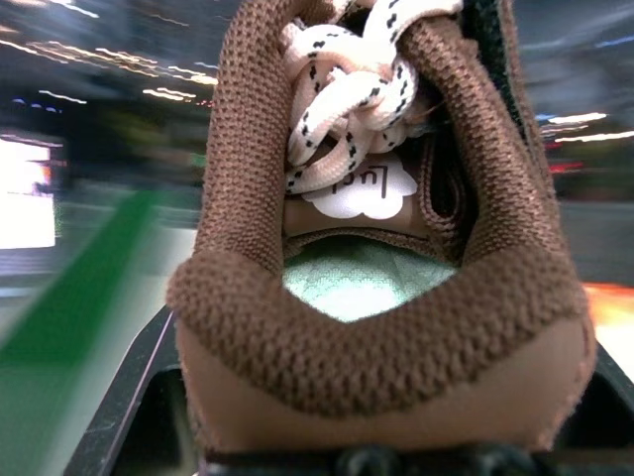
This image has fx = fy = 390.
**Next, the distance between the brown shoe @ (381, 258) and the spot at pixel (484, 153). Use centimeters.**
3.5

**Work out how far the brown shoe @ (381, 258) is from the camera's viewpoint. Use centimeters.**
8.9

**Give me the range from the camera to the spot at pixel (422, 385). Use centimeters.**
5.1

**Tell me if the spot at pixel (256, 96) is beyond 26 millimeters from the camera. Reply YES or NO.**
YES

